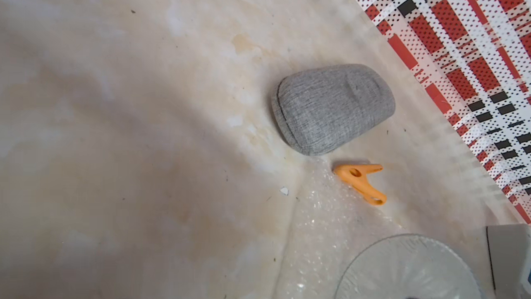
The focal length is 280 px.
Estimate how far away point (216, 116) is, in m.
0.180
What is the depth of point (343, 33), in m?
0.332
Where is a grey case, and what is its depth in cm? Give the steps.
Position in the image: (333, 107)
Opposite edges: (314, 68), (350, 141)
Apparent size = √((350 − 314)² + (141 − 68)²) = 81 px
Real size ≈ 5.7 cm
Distance = focal length × real size / apparent size = 280 × 5.7 / 81 = 19.7 cm
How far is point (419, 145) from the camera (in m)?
0.365
